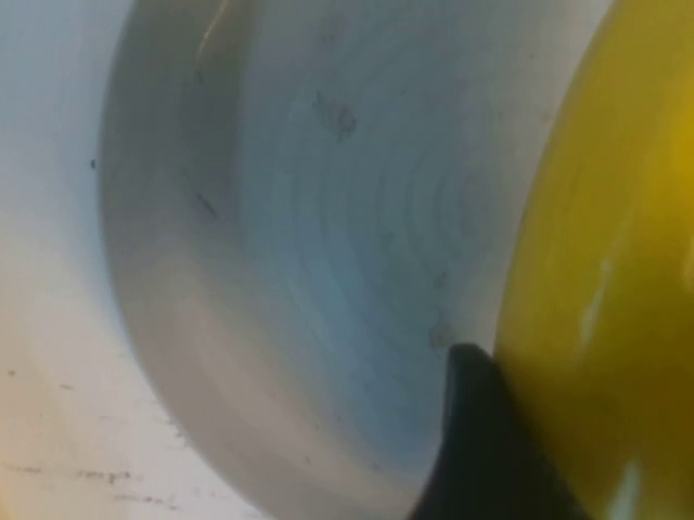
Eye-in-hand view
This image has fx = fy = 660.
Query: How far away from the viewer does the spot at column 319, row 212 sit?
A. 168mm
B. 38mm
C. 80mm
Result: A.
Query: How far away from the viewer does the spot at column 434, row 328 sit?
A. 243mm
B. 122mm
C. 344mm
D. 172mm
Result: D.
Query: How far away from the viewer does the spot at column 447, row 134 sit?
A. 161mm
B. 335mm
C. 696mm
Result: A.
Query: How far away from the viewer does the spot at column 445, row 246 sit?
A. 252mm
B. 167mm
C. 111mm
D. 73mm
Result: B.
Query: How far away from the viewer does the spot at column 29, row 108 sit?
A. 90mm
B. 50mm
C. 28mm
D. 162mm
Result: D.
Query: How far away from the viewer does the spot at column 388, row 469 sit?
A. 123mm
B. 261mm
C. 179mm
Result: C.
